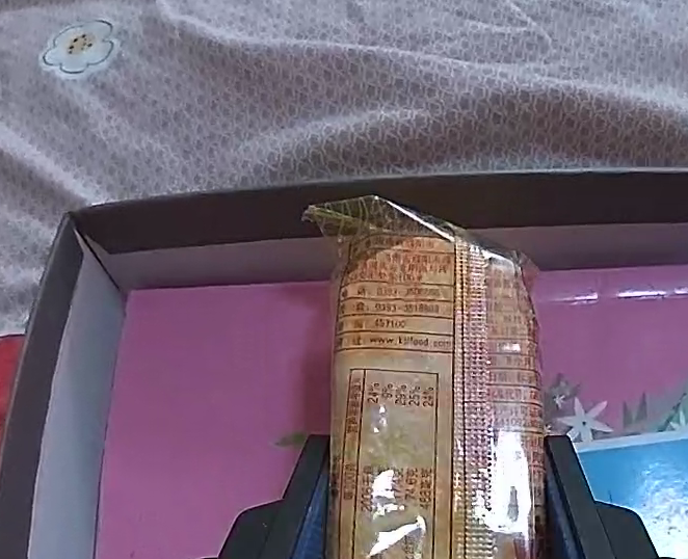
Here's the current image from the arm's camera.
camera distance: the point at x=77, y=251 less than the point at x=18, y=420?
No.

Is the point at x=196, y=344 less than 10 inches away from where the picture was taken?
Yes.

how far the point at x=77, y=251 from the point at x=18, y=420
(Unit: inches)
The point at x=77, y=251 and the point at x=18, y=420 are 1.8 inches apart.

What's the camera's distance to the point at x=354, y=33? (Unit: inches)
The camera is separated from the point at x=354, y=33 by 8.5 inches.

